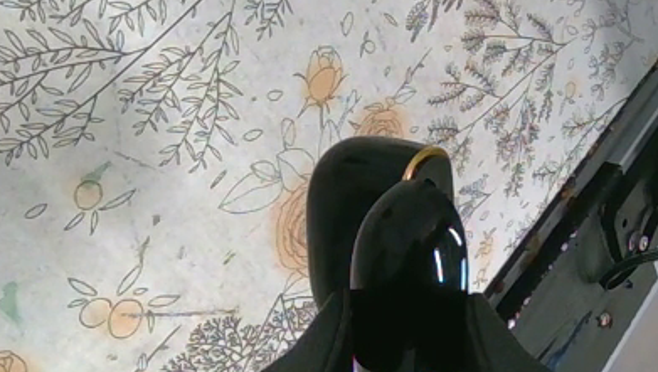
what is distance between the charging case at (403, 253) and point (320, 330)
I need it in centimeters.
roughly 2.1 cm
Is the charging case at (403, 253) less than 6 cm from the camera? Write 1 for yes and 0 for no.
0
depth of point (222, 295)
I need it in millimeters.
roughly 256 mm
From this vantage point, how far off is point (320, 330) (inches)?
roughly 4.7 in
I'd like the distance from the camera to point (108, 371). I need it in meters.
roughly 0.233 m
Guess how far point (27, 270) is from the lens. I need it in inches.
roughly 8.3 in
